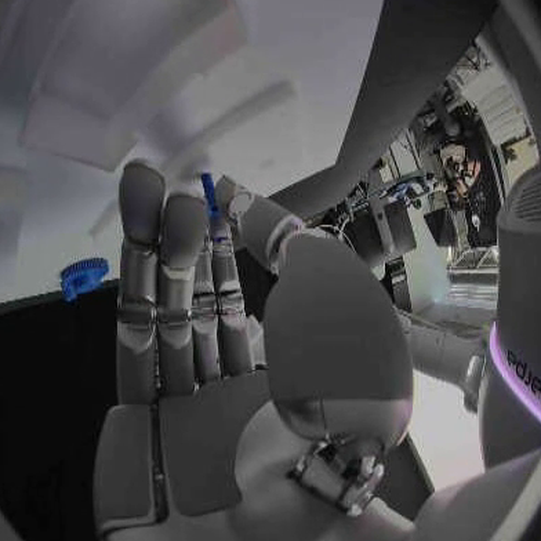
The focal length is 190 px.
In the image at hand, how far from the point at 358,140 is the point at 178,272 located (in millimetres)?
219

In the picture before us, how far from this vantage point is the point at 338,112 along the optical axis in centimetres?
11.9

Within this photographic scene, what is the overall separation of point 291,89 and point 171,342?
0.400 feet

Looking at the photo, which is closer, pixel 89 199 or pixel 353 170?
pixel 89 199

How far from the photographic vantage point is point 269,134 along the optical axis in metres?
0.116

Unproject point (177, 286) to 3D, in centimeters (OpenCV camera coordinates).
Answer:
(-4.2, 0.6, 7.7)

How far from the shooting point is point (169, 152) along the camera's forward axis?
0.088m

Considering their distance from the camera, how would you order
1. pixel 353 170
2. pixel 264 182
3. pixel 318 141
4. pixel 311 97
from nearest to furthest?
pixel 311 97 < pixel 318 141 < pixel 264 182 < pixel 353 170

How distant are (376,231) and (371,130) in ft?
3.861

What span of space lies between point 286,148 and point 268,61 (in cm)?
8.2

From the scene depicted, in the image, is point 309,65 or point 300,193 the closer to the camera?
point 309,65

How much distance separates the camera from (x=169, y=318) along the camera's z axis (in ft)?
0.248

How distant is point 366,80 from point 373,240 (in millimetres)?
1268

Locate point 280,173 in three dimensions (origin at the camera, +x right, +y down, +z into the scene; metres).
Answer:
(0.012, -0.083, 0.188)

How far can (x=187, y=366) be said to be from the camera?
7.8 cm

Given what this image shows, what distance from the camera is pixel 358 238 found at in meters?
1.238

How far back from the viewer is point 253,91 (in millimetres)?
77

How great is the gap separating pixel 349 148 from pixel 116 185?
24.1 cm

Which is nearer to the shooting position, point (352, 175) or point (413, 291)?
point (352, 175)

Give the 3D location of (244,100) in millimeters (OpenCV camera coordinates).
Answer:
(-12, -70, 80)

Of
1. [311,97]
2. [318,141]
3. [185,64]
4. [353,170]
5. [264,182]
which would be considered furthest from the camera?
[353,170]

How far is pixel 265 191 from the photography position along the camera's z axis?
220 mm

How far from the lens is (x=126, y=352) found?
0.202 feet
